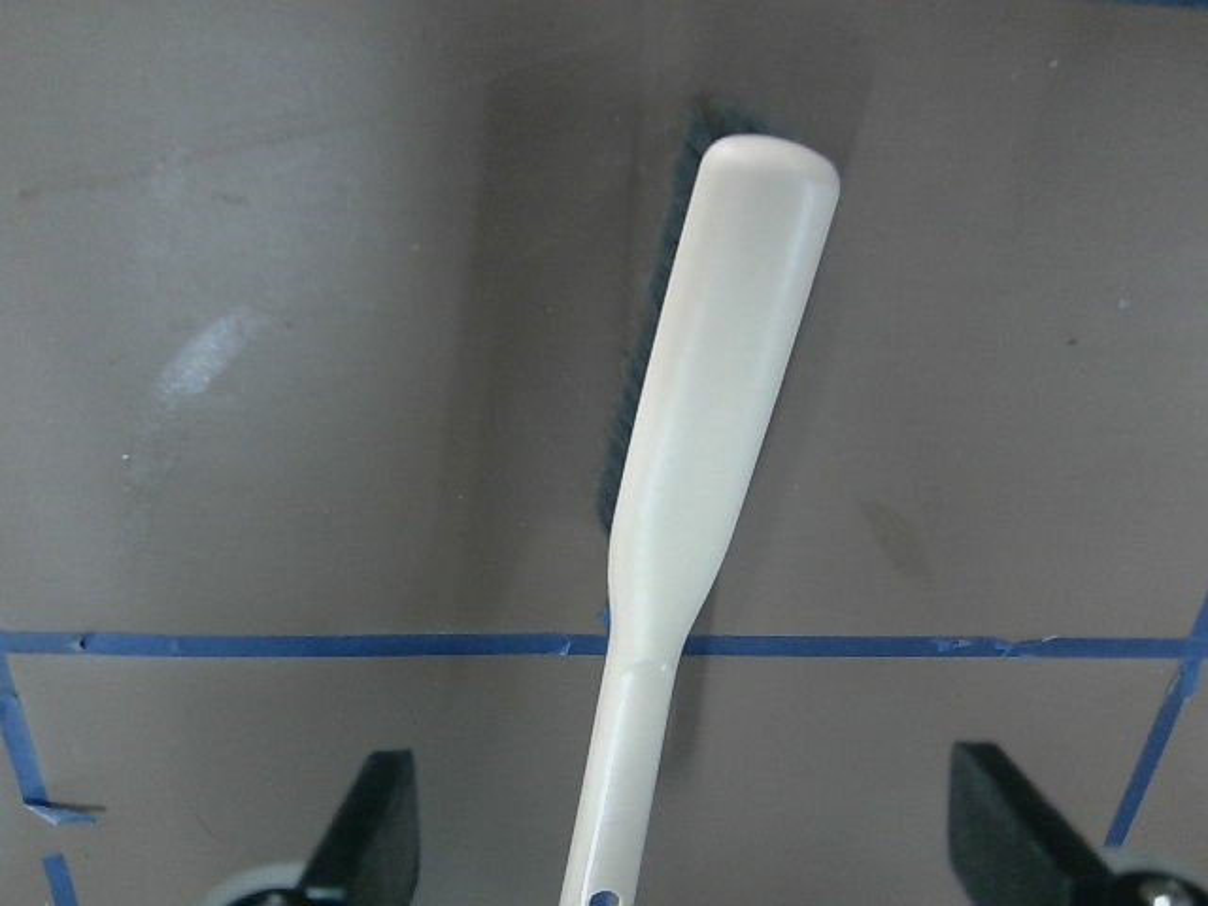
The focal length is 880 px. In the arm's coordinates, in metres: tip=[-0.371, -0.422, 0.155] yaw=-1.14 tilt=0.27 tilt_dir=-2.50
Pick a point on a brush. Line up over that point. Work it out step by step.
Brush: pixel (765, 193)
Going straight down, the gripper lands at: (629, 509)
Error right in the picture ≈ 0.035 m
Error up in the picture ≈ 0.092 m
Picture right, in the arm's axes = (cos(yaw), sin(yaw)) = (cos(-1.14), sin(-1.14)) = (0.418, -0.909)
Picture up, in the arm's axes = (-sin(yaw), cos(yaw)) = (0.909, 0.418)
Move = error right × picture right + error up × picture up = 0.035 × (0.418, -0.909) + 0.092 × (0.909, 0.418) = (0.098, 0.007) m
New position = tip + move = (-0.371, -0.422) + (0.098, 0.007) = (-0.273, -0.415) m
Length of the move = √(0.098² + 0.007²) = 0.098 m
Lined up before the move (within 0.02 m)? 0.098 ≥ 0.02, so no
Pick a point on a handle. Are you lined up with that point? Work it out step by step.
Handle: pixel (635, 689)
Going straight down, the gripper lands at: (629, 509)
Error right in the picture ≈ 0.000 m
Error up in the picture ≈ -0.062 m
Picture right, in the arm's axes = (cos(yaw), sin(yaw)) = (cos(-1.14), sin(-1.14)) = (0.418, -0.909)
Picture up, in the arm's axes = (-sin(yaw), cos(yaw)) = (0.909, 0.418)
Move = error right × picture right + error up × picture up = 0.000 × (0.418, -0.909) + (-0.062) × (0.909, 0.418) = (-0.056, -0.026) m
New position = tip + move = (-0.371, -0.422) + (-0.056, -0.026) = (-0.427, -0.448) m
Length of the move = √((-0.056)² + (-0.026)²) = 0.062 m
Lined up (within 0.02 m)? 0.062 ≥ 0.02, so no
